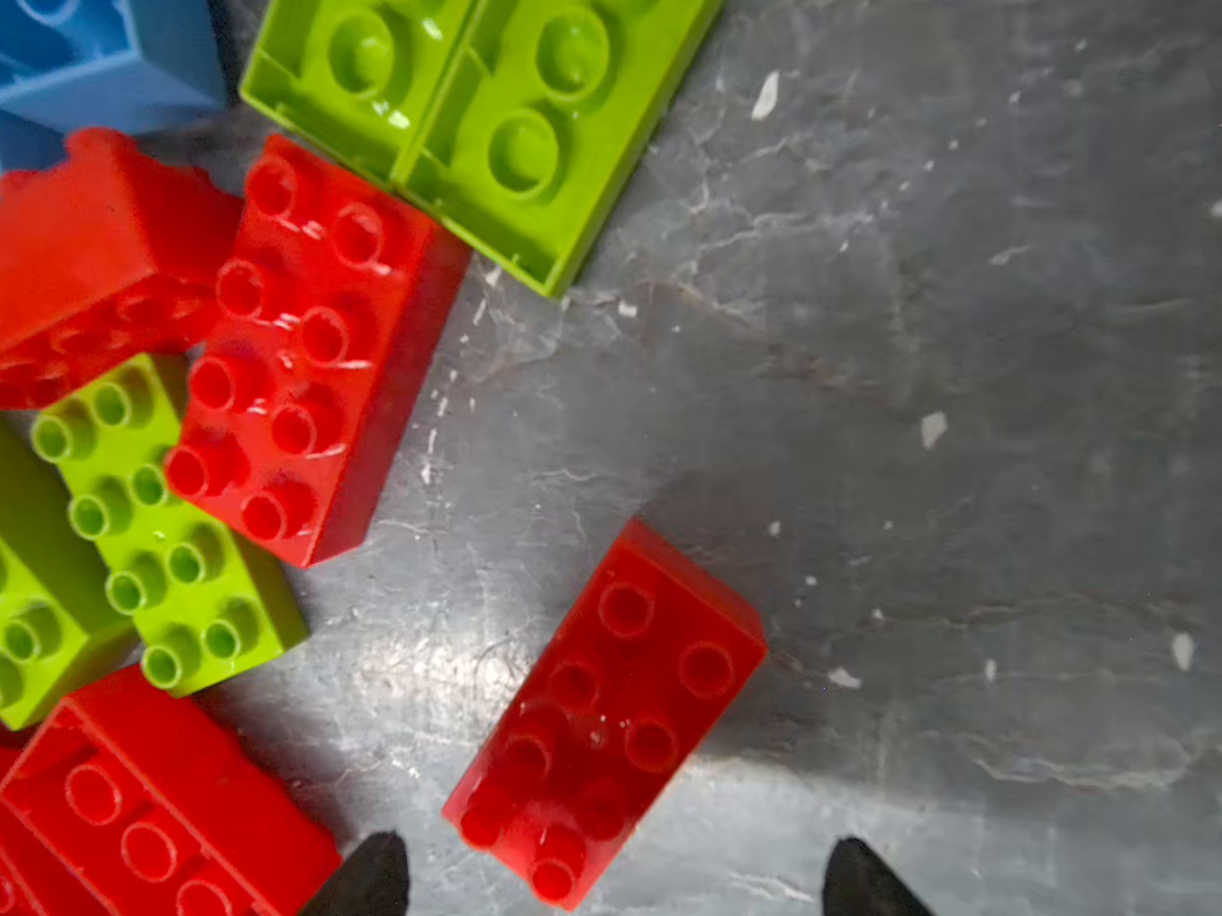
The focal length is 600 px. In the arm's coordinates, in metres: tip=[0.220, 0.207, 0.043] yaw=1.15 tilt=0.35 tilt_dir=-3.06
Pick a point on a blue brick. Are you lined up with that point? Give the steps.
Blue brick: pixel (81, 50)
Spot straight below the gripper: (623, 808)
Error right in the image ≈ -0.096 m
Error up in the image ≈ 0.124 m
Image right, in the arm's axes = (cos(yaw), sin(yaw)) = (cos(1.15), sin(1.15)) = (0.408, 0.913)
Image up, in the arm's axes = (-sin(yaw), cos(yaw)) = (-0.913, 0.408)
Move = error right × image right + error up × image up = -0.096 × (0.408, 0.913) + 0.124 × (-0.913, 0.408) = (-0.152, -0.037) m
Target = tip + move = (0.220, 0.207) + (-0.152, -0.037) = (0.068, 0.170) m
Length of the move = √((-0.152)² + (-0.037)²) = 0.156 m
Lined up (within 0.02 m)? 0.156 ≥ 0.02, so no
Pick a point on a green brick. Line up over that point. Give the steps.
Green brick: pixel (201, 591)
Spot straight below the gripper: (623, 808)
Error right in the image ≈ -0.091 m
Error up in the image ≈ 0.030 m
Image right, in the arm's axes = (cos(yaw), sin(yaw)) = (cos(1.15), sin(1.15)) = (0.408, 0.913)
Image up, in the arm's axes = (-sin(yaw), cos(yaw)) = (-0.913, 0.408)
Move = error right × image right + error up × image up = -0.091 × (0.408, 0.913) + 0.030 × (-0.913, 0.408) = (-0.065, -0.071) m
Target = tip + move = (0.220, 0.207) + (-0.065, -0.071) = (0.155, 0.136) m
Length of the move = √((-0.065)² + (-0.071)²) = 0.096 m
Lined up to begin with (within 0.02 m)? 0.096 ≥ 0.02, so no
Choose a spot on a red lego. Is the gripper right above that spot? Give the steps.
Red lego: pixel (657, 647)
Spot straight below the gripper: (623, 808)
Error right in the image ≈ 0.006 m
Error up in the image ≈ 0.027 m
Image right, in the arm's axes = (cos(yaw), sin(yaw)) = (cos(1.15), sin(1.15)) = (0.408, 0.913)
Image up, in the arm's axes = (-sin(yaw), cos(yaw)) = (-0.913, 0.408)
Move = error right × image right + error up × image up = 0.006 × (0.408, 0.913) + 0.027 × (-0.913, 0.408) = (-0.022, 0.016) m
Target = tip + move = (0.220, 0.207) + (-0.022, 0.016) = (0.198, 0.223) m
Length of the move = √((-0.022)² + 0.016²) = 0.027 m
Lined up (within 0.02 m)? 0.027 ≥ 0.02, so no
